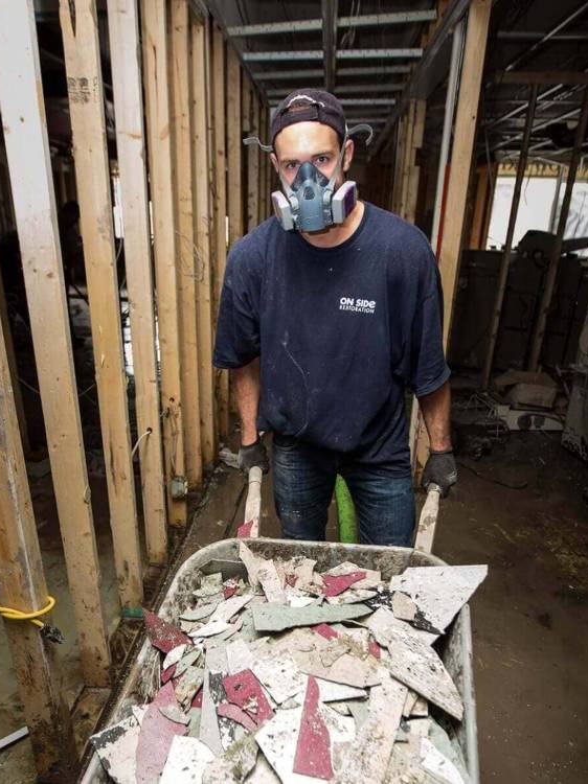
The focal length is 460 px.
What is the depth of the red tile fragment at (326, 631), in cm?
95.7
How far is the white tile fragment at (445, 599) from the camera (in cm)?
103.9
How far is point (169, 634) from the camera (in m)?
0.924
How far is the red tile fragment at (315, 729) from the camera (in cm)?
76.3
